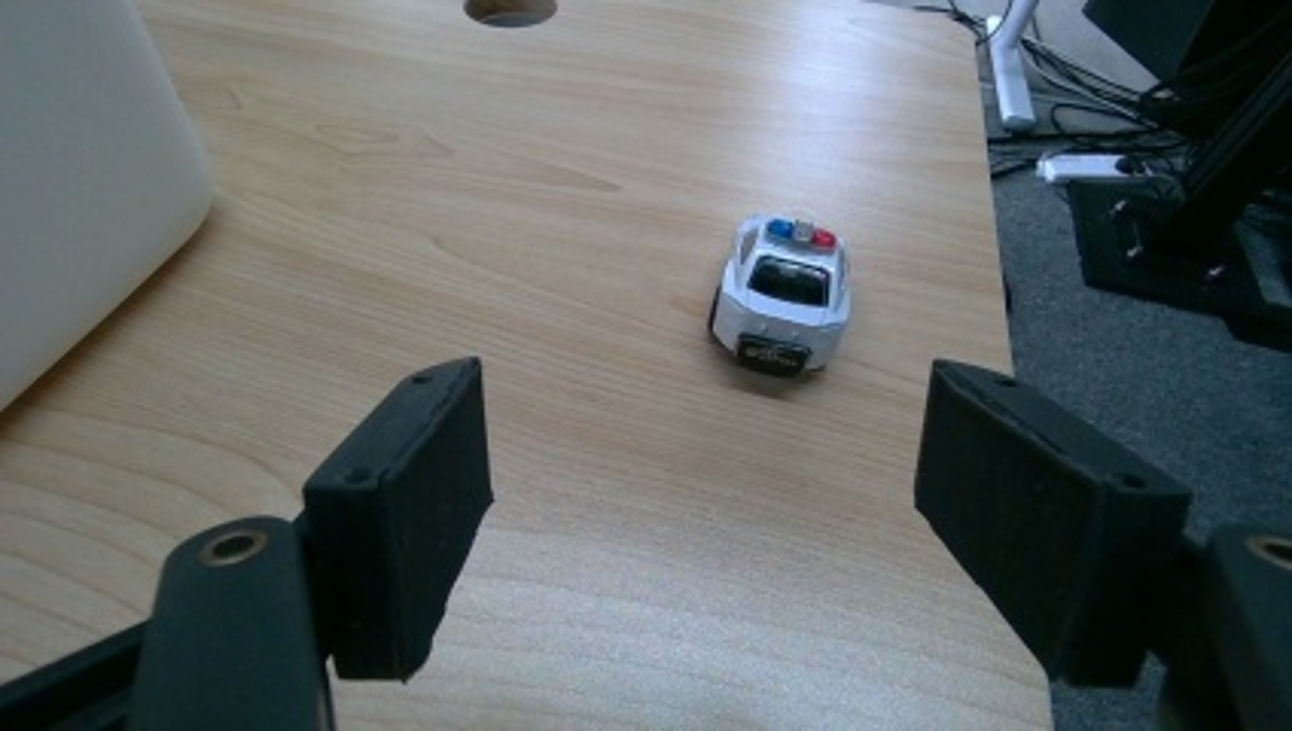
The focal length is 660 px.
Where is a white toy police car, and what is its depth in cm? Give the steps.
Location: (781, 300)
Edge pixels: (760, 371), (810, 223)
Size in the image = √((810 - 760)² + (371 - 223)²) = 156 px
True size ≈ 4.7 cm
Depth = focal length × true size / size in the image = 660 × 4.7 / 156 = 19.9 cm
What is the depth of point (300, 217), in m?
0.246
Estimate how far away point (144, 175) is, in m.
0.201
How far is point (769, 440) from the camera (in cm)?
19.9
